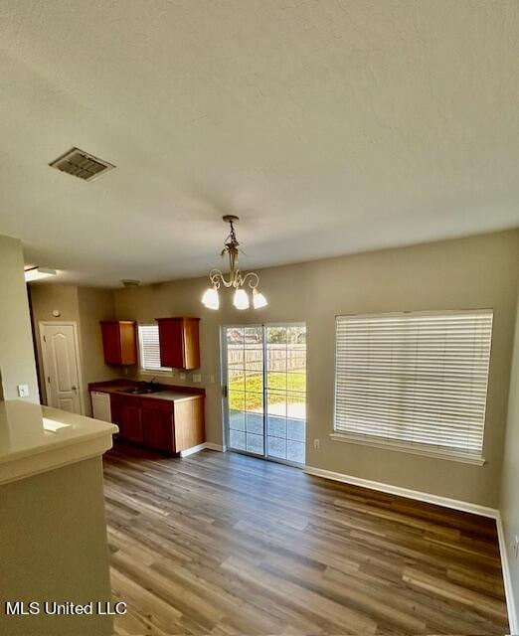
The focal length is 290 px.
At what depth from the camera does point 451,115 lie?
3.76 feet

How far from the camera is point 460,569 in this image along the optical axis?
2246mm

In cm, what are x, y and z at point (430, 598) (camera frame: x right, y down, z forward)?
(119, 196, 202)

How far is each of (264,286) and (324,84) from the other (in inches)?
123

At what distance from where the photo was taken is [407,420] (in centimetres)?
315

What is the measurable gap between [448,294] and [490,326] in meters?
0.46

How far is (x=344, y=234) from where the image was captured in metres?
2.65

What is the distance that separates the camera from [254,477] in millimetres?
3725

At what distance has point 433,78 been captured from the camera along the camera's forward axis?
970 mm

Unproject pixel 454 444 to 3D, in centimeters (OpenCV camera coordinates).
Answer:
(198, 128, 293)

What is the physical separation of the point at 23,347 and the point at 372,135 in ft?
10.5

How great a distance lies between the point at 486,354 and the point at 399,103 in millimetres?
2621

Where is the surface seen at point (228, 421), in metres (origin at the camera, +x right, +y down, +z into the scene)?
(-0.50, 1.66, 4.61)

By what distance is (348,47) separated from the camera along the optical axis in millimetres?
865

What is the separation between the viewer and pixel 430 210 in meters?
2.13

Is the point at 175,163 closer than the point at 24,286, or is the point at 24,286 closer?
the point at 175,163

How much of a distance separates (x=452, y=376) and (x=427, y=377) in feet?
0.75

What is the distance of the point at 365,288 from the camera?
3.37m

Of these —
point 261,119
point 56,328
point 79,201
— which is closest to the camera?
point 261,119

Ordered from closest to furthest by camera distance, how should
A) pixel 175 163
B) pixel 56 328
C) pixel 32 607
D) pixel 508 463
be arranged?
pixel 32 607, pixel 175 163, pixel 508 463, pixel 56 328

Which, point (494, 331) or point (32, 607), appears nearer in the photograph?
point (32, 607)

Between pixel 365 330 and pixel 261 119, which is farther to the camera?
pixel 365 330

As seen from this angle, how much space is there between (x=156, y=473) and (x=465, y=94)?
15.1 ft
